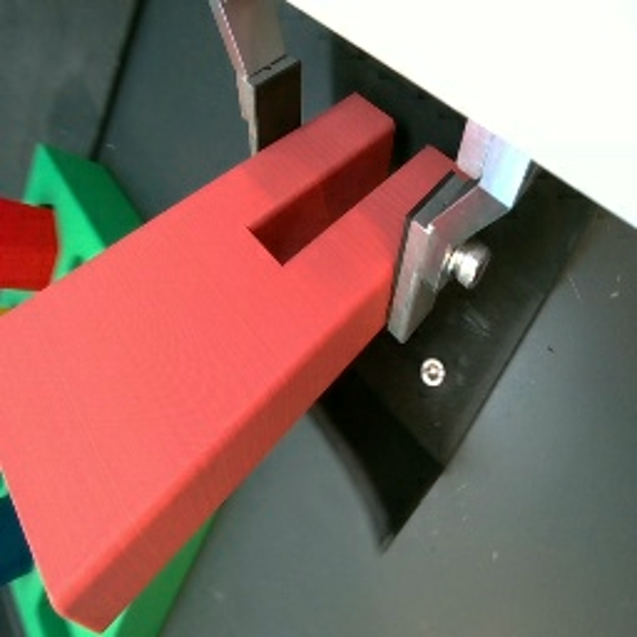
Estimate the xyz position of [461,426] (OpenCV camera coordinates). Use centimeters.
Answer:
(6.7, 3.5, 17.3)

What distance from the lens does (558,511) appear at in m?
0.159

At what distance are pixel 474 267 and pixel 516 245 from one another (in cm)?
5.7

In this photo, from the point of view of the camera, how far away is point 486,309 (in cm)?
16.8

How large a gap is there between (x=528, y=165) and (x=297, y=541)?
19.2 centimetres

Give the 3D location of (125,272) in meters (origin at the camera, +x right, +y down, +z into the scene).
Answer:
(-0.058, -0.011, 0.122)

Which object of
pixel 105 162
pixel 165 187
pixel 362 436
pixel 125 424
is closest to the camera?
pixel 125 424

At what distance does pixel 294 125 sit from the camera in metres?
0.166

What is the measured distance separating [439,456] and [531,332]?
5.7cm

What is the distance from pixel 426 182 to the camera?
0.150 m

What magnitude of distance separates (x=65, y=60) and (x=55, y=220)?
104 mm

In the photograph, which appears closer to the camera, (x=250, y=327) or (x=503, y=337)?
(x=250, y=327)

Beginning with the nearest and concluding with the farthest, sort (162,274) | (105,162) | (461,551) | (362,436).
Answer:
(162,274) < (362,436) < (461,551) < (105,162)

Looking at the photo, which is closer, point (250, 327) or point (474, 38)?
point (474, 38)

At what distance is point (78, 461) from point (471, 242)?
113 millimetres

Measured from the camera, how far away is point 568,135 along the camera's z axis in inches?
2.39

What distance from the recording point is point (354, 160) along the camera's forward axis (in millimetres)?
160

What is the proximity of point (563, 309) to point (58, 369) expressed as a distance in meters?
0.181

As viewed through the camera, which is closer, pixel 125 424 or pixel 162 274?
pixel 125 424

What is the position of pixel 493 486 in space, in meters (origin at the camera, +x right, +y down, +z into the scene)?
(0.081, 0.055, 0.172)

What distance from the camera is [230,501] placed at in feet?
0.832

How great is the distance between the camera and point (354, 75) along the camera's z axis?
176 millimetres

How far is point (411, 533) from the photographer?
191 millimetres
